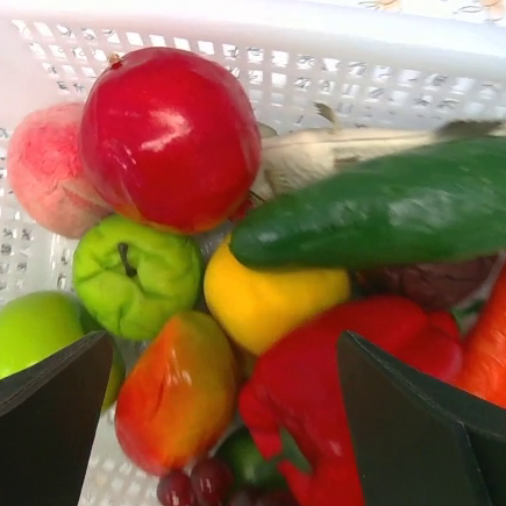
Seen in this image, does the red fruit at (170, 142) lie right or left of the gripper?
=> left
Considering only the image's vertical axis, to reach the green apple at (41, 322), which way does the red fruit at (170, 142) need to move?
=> down
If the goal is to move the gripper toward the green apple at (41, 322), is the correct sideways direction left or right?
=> left
